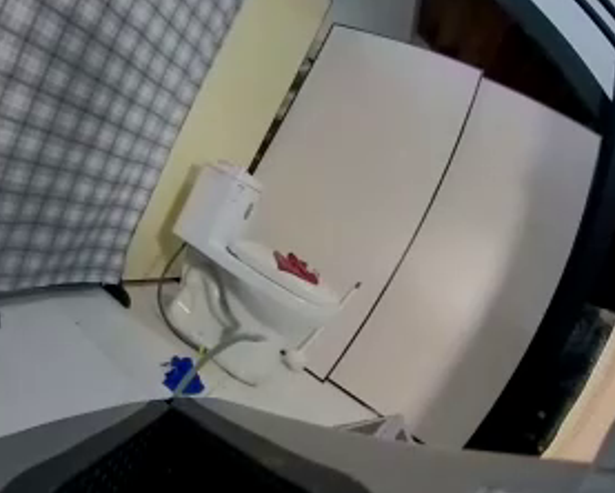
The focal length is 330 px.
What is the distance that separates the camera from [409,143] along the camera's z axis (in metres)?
1.733

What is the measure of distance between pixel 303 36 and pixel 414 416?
187.1 cm

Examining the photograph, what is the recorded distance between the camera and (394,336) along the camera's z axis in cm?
169.1

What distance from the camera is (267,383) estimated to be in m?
1.339

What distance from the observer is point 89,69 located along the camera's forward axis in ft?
1.937

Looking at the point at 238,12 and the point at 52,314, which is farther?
the point at 238,12

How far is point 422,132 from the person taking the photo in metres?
1.732

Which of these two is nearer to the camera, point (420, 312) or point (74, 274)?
point (74, 274)

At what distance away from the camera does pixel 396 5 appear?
225.9 centimetres

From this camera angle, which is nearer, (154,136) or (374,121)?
(154,136)

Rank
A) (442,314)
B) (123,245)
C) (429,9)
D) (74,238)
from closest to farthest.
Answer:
(74,238), (123,245), (442,314), (429,9)

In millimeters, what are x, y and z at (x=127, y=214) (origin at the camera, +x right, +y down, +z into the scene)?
(-584, -106, 1002)

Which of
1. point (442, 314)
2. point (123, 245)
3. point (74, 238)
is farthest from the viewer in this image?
point (442, 314)

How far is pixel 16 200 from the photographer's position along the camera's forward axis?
564 millimetres

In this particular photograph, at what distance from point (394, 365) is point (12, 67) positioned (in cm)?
183.0

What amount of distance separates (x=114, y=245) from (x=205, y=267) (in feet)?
1.202

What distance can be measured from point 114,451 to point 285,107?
6.250 ft

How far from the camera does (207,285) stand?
126.3 centimetres

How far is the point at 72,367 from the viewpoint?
0.691 metres

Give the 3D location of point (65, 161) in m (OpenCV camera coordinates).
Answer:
(-0.574, -0.215, 0.655)

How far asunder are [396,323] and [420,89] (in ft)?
3.754

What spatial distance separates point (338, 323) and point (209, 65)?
50.34 inches

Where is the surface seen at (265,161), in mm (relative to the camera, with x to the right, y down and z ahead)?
(-206, -454, 1785)
